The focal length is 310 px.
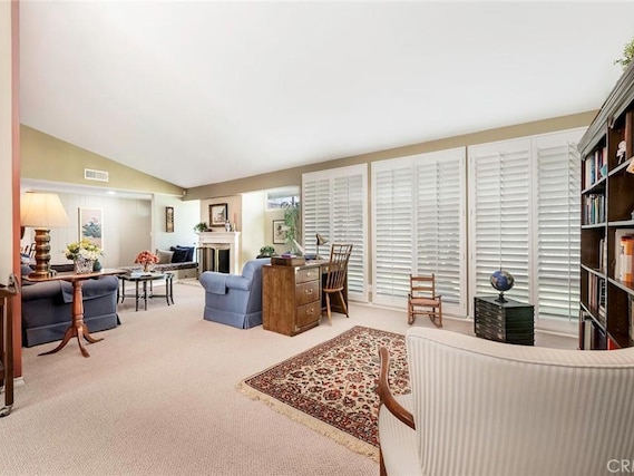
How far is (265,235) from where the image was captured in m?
7.94

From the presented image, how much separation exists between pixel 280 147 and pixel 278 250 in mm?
2920

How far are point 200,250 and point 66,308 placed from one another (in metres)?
4.59

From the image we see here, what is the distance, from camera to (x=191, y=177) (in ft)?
24.8

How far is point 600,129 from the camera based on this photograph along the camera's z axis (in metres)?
2.13

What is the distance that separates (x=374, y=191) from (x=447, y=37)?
253cm

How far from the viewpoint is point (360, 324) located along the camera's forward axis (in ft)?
13.2

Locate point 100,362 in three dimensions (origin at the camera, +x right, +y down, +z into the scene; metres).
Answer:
(-2.02, 1.17, 2.85)

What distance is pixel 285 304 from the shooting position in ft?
12.0

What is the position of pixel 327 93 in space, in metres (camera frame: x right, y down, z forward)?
(0.12, -1.73, 3.65)

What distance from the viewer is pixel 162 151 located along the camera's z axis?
616cm

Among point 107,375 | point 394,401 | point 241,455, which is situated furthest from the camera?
point 107,375

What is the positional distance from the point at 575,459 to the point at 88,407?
2.68 m

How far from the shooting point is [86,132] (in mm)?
5659

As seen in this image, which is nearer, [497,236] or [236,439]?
[236,439]

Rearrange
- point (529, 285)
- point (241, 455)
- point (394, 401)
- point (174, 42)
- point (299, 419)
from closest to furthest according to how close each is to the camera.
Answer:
point (394, 401) → point (241, 455) → point (299, 419) → point (174, 42) → point (529, 285)

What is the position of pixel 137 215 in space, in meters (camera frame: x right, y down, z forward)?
(-5.34, -0.66, 9.05)

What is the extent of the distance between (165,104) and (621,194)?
5.05 metres

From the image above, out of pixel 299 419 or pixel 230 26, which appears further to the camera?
pixel 230 26

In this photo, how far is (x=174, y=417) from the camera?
2.01 m

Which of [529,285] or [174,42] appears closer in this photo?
[174,42]

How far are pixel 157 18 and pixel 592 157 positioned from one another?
403 cm

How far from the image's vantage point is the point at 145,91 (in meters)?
4.17
